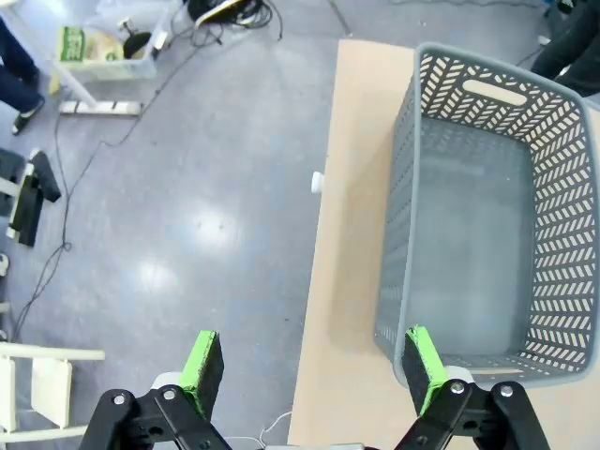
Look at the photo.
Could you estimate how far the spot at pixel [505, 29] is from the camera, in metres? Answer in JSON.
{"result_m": 1.46}

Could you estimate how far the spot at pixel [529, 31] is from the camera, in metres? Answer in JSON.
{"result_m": 1.46}

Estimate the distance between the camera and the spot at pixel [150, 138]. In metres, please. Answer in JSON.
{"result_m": 1.33}

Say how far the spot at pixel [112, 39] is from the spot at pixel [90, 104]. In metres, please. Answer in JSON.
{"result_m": 0.40}

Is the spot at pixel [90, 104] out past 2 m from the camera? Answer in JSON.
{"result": false}

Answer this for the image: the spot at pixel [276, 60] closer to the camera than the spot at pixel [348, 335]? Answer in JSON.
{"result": false}

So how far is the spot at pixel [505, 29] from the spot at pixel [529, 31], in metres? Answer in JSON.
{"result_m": 0.21}

